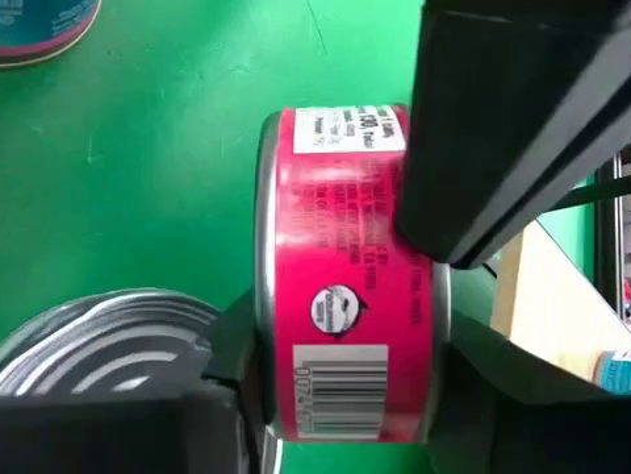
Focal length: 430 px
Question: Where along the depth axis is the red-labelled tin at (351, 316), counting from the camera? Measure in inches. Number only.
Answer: 2.9

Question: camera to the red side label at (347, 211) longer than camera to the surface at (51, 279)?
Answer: no

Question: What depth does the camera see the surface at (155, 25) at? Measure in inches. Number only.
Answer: 6.7

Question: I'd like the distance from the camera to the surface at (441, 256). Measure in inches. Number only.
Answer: 2.9

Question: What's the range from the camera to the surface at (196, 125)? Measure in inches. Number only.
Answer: 6.9

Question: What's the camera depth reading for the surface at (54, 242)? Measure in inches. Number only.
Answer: 5.3

